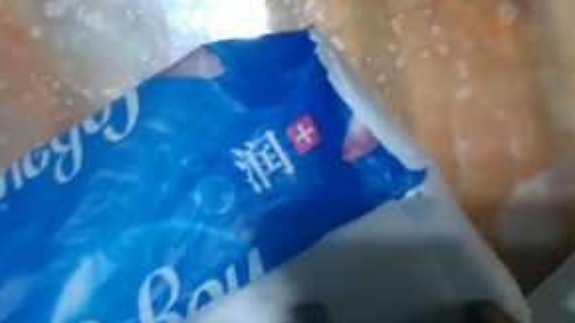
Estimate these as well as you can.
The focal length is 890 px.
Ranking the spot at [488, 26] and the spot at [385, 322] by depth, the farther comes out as the spot at [488, 26].
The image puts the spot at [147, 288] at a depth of 0.220m.
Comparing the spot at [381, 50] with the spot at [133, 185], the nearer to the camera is the spot at [133, 185].
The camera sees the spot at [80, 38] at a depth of 0.256m.
